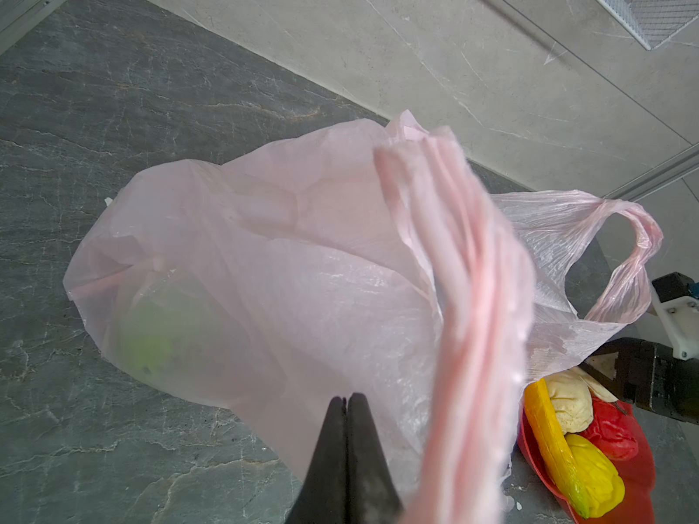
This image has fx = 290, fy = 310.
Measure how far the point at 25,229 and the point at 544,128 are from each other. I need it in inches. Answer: 31.7 inches.
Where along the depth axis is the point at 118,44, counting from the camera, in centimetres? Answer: 36.6 centimetres.
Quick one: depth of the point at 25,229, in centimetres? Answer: 25.1 centimetres.
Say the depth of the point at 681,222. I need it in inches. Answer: 25.7 inches.
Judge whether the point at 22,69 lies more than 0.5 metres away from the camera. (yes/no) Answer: No.
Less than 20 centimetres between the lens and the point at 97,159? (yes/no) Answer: No.
